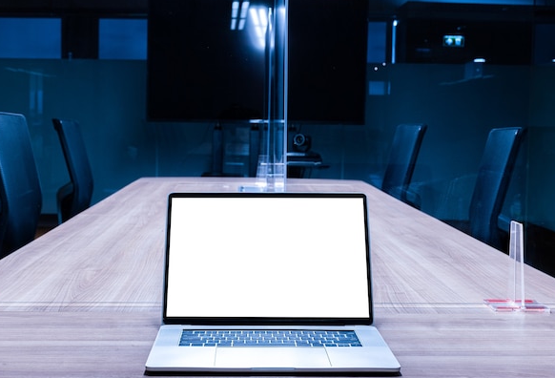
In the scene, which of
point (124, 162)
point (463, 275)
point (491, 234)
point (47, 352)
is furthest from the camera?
point (124, 162)

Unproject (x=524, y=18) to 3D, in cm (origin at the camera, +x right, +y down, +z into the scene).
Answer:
(91, -63, 235)

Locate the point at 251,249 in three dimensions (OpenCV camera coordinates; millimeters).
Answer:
(-34, 78, 819)

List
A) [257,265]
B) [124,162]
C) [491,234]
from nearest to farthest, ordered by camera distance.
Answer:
1. [257,265]
2. [491,234]
3. [124,162]

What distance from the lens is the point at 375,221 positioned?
165 centimetres

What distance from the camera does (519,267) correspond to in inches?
36.2

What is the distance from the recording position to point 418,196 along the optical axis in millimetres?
2381

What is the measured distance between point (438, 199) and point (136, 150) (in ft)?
7.95

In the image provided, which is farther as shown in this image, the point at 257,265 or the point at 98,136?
the point at 98,136

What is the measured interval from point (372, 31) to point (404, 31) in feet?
0.61

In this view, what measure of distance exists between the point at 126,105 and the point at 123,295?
10.9 ft

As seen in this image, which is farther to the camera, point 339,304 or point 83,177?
point 83,177

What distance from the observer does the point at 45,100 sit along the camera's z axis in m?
4.08

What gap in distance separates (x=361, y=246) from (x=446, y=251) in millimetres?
515

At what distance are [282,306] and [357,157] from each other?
8.20ft

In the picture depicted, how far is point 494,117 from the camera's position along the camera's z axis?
227 cm

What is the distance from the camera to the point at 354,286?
2.58ft

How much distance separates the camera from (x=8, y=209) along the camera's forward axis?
1953 millimetres

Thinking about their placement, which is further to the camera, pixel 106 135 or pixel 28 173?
pixel 106 135

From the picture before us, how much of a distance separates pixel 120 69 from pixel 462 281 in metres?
3.44

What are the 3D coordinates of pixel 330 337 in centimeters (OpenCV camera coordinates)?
(6, 17, 72)

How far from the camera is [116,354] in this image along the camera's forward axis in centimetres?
68

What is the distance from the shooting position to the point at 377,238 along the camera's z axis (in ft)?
4.66
